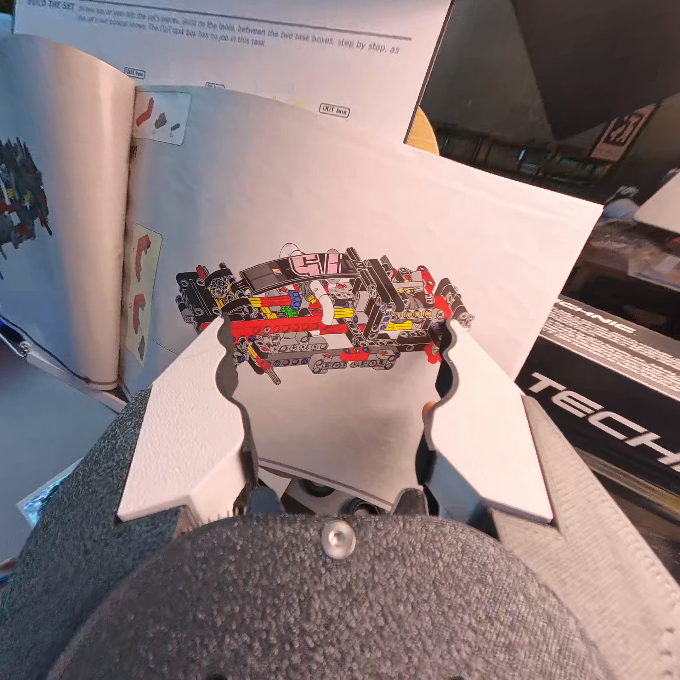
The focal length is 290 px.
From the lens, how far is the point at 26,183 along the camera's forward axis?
179 millimetres

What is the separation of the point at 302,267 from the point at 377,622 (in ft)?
0.44

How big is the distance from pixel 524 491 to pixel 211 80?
228mm

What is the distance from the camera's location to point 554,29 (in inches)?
5.19

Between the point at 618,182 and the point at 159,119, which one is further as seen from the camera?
the point at 618,182

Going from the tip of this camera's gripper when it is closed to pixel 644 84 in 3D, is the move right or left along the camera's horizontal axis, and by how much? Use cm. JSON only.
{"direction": "right", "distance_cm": 17.5}

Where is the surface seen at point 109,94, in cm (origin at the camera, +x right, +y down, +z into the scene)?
(-12.3, -13.1, 15.2)

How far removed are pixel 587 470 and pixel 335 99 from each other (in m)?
0.18

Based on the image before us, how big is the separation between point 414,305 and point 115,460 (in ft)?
0.42

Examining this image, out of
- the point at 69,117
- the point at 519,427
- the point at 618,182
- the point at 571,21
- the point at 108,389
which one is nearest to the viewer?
the point at 519,427

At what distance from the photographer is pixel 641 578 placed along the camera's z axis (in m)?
0.05

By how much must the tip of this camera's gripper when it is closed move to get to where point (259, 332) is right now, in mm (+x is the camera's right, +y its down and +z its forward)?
(-44, 10, 6)

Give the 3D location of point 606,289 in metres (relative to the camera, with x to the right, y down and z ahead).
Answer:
(0.564, -0.108, 0.604)

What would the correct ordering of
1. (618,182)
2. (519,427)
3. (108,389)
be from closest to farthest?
1. (519,427)
2. (108,389)
3. (618,182)

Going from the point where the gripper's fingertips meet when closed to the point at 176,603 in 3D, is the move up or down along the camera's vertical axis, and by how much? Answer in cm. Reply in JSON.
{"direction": "down", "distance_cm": 5.4}

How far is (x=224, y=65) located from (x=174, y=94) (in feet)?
0.10

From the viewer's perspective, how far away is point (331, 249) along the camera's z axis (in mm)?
143

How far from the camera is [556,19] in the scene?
12.7 centimetres

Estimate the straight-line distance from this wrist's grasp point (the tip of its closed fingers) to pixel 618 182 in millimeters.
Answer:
2867

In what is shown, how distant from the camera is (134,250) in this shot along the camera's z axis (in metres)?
0.18

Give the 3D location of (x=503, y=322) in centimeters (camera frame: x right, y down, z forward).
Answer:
(8.0, -0.8, 13.9)

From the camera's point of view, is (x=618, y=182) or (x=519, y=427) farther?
(x=618, y=182)

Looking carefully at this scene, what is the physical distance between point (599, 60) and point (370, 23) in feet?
0.40

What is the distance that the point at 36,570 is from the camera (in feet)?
0.16

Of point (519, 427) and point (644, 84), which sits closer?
point (519, 427)

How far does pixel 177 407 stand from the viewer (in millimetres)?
80

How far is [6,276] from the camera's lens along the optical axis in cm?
22.3
